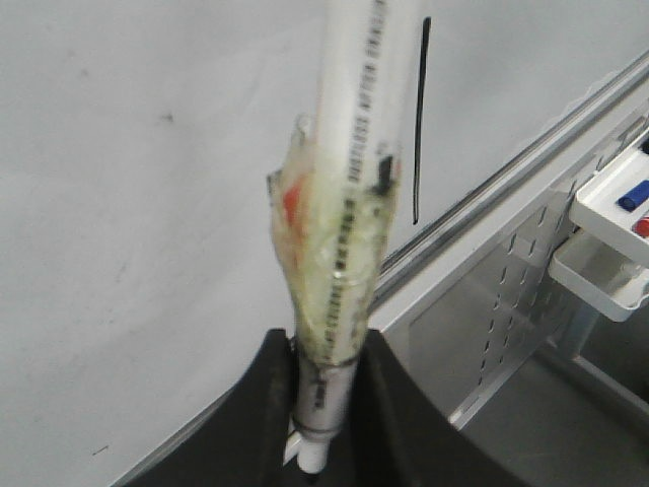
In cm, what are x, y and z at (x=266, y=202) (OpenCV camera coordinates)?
(-2.0, -0.7, 17.0)

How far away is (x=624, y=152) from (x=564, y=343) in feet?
2.059

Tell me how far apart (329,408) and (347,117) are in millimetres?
61

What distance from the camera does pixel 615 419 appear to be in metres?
0.989

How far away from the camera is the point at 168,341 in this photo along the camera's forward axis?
175mm

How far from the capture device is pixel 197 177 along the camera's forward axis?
0.476 feet

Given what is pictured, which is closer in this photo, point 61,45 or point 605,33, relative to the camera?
point 61,45

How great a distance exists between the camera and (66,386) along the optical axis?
15.4cm

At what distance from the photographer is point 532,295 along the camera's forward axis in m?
0.535

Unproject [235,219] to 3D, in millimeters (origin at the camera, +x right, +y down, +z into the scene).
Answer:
(-29, -1, 165)

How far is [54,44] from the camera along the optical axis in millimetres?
104

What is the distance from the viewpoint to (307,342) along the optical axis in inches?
3.86

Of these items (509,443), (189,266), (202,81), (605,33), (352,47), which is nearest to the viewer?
(352,47)

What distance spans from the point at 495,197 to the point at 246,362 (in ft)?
0.555

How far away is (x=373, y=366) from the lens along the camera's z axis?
0.307 ft

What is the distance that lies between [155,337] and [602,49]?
0.920ft

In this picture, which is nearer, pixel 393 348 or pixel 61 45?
pixel 61 45

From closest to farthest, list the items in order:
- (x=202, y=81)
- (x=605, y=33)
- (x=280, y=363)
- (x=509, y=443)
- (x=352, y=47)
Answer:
1. (x=352, y=47)
2. (x=280, y=363)
3. (x=202, y=81)
4. (x=605, y=33)
5. (x=509, y=443)

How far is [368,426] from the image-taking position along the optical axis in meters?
0.087

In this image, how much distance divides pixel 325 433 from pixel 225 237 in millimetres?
78

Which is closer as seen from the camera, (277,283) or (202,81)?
(202,81)

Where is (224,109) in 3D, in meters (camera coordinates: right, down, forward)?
(-0.028, -0.032, 0.139)

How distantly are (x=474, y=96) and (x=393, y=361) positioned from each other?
159 millimetres
